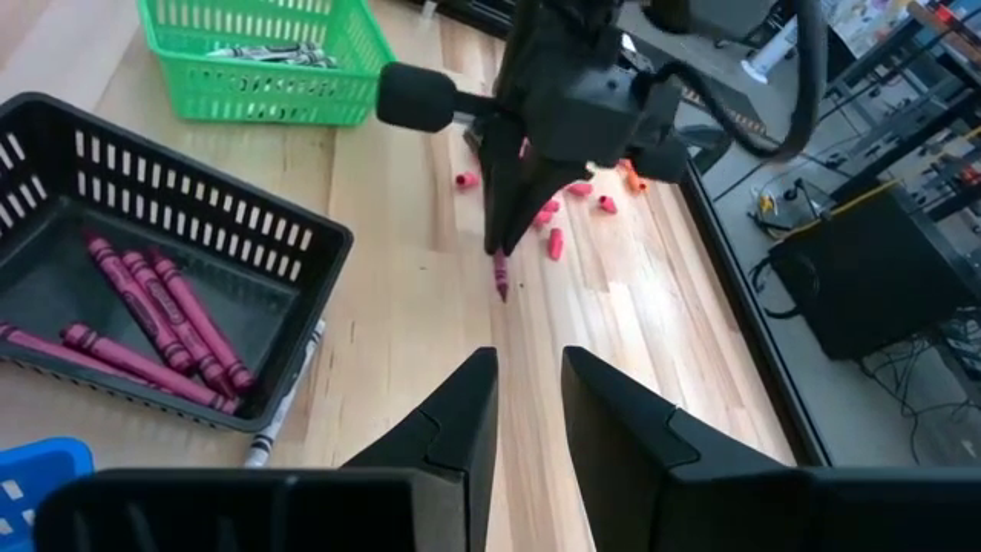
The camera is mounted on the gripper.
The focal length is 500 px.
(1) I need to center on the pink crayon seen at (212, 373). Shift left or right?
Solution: left
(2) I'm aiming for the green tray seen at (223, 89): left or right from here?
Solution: left
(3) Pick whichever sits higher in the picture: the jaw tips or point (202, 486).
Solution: the jaw tips
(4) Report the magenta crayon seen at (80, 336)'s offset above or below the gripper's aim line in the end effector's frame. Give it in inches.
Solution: 1.7 inches down
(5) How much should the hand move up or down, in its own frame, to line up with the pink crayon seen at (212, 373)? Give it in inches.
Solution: 2.7 inches down
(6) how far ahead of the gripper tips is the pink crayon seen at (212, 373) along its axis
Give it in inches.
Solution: 4.2 inches
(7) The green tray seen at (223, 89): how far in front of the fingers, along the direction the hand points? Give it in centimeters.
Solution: 22.8 centimeters
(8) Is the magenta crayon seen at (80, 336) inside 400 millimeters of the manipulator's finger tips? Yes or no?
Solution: yes
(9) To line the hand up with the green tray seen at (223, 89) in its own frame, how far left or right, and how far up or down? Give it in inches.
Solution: 6.9 inches left, 2.3 inches up
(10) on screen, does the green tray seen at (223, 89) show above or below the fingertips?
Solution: above
